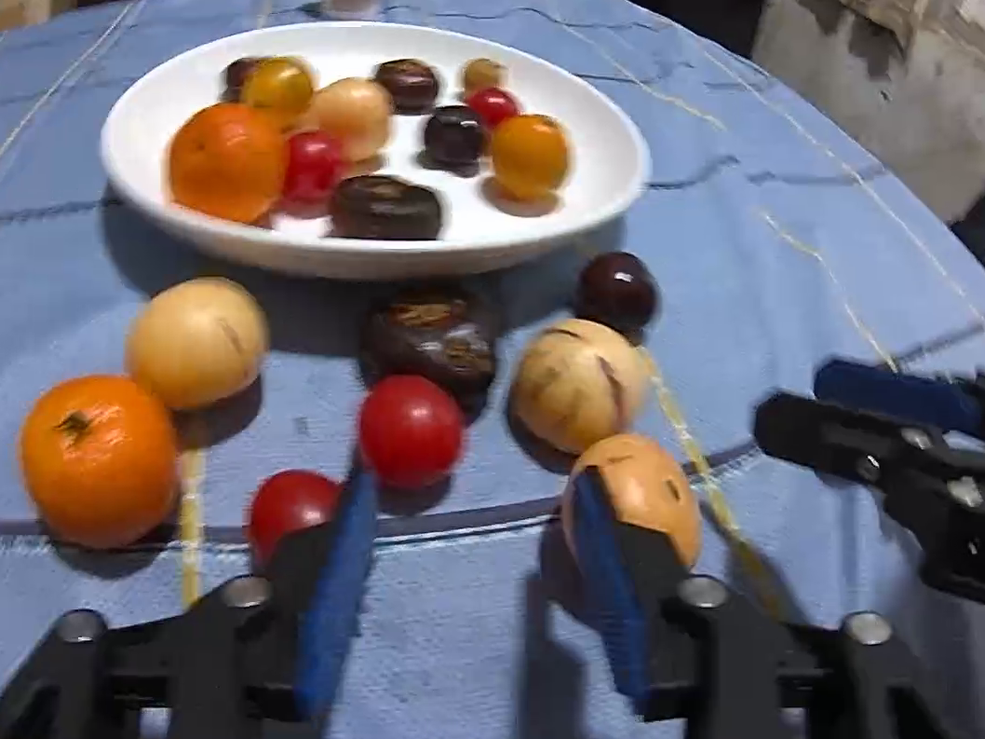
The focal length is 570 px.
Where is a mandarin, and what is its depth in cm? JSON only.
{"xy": [100, 462], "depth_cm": 10.8}
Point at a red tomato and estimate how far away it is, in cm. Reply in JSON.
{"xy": [410, 430], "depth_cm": 14.3}
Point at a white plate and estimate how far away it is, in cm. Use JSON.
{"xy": [379, 266], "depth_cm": 17.3}
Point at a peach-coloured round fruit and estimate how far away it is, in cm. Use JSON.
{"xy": [643, 493], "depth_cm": 12.4}
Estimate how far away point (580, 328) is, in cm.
16.8
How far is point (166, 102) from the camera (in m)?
0.244
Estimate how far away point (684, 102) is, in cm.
39.3
